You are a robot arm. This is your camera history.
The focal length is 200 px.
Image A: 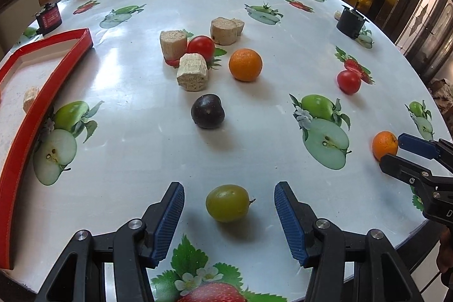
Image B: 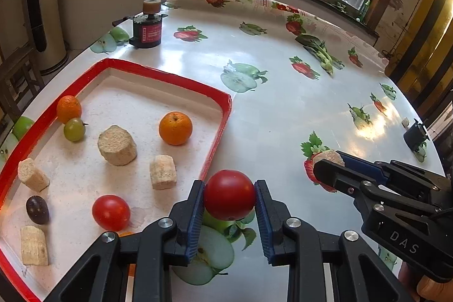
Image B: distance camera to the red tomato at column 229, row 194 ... 103 millimeters
